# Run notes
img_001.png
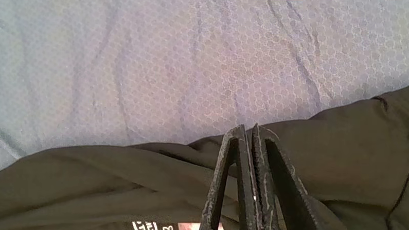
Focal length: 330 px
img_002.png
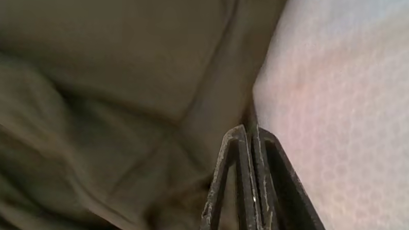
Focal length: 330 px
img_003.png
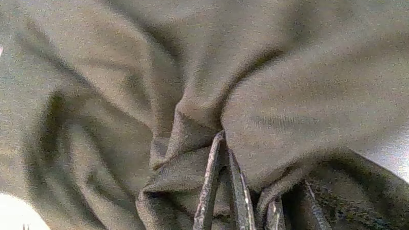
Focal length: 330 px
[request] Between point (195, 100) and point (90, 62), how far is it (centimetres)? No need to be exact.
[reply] From point (90, 62) to point (195, 100) it is 5 cm.
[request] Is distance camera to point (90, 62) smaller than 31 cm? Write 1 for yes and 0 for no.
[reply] 1
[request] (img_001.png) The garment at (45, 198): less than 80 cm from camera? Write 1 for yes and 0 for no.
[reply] 1
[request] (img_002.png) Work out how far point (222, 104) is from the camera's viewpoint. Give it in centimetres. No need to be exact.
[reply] From where the picture was taken, point (222, 104) is about 16 cm away.
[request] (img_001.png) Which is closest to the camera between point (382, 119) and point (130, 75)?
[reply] Of the two, point (382, 119) and point (130, 75), the one nearest the camera is point (382, 119).
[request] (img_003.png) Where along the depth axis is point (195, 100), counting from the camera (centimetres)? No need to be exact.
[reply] From the lens, point (195, 100) is about 14 cm away.
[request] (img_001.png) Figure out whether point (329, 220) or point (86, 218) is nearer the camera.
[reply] Depth-wise, of point (86, 218) and point (329, 220), the nearer is point (329, 220).
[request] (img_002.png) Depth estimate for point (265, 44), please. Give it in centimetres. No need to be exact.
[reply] The depth of point (265, 44) is 17 cm.
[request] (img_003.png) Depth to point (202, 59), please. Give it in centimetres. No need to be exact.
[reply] The camera sees point (202, 59) at a depth of 14 cm.
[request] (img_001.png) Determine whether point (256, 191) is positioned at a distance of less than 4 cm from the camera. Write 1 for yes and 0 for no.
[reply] 0
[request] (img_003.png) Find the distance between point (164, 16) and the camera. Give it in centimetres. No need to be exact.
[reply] Seen from the camera, point (164, 16) lies at a depth of 15 cm.
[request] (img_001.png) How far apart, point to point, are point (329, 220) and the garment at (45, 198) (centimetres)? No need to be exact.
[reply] Point (329, 220) and the garment at (45, 198) are 34 cm apart.
